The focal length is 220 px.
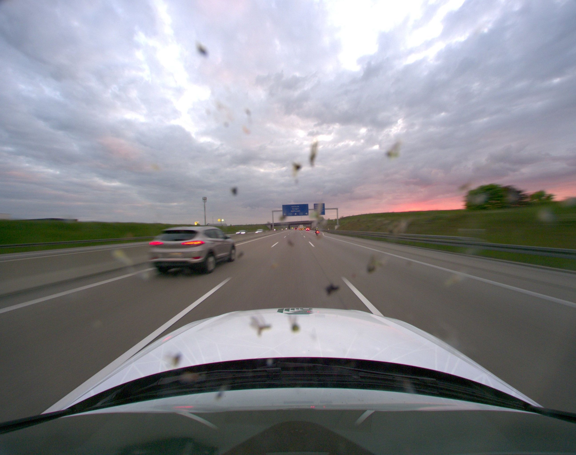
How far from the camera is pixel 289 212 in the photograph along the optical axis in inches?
2946

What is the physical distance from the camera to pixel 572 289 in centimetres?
502

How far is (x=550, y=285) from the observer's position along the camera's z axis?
17.7ft

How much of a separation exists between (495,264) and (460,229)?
11.0 m

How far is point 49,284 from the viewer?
594 cm

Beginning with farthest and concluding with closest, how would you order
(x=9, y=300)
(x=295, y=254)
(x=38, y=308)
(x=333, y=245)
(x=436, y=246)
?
(x=333, y=245) > (x=436, y=246) > (x=295, y=254) > (x=9, y=300) > (x=38, y=308)

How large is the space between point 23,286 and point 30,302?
1.37 metres

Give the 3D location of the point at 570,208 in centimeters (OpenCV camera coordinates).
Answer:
(1567, -96, 1214)

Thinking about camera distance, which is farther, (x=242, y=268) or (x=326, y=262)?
(x=326, y=262)

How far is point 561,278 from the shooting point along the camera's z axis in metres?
6.03

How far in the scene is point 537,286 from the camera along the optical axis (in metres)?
5.25

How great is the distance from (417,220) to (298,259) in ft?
68.8

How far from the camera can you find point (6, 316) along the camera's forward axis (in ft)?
12.7

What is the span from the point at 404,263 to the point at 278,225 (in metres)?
66.7

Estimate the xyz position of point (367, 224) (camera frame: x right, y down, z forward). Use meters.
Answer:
(14.94, -0.39, 42.57)

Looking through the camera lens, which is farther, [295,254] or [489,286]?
[295,254]

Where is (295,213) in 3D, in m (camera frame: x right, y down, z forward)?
(1.14, -4.25, 74.78)

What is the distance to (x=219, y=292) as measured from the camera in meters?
5.21

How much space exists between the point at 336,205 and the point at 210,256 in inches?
2714

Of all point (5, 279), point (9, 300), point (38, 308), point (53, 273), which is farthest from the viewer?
point (53, 273)

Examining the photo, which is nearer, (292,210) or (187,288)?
(187,288)

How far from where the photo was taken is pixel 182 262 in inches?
225

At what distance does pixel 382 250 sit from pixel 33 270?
49.0 feet
